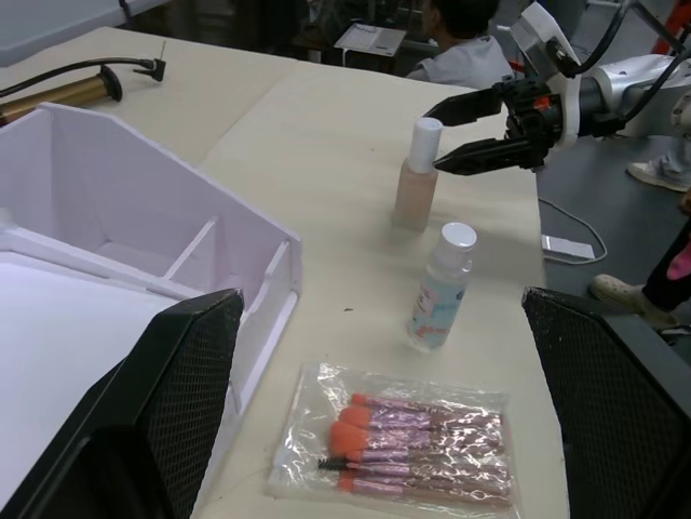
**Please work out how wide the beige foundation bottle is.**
About 3.4 centimeters

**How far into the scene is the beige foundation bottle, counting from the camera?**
About 39.0 centimeters

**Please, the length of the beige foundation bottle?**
About 10.8 centimeters

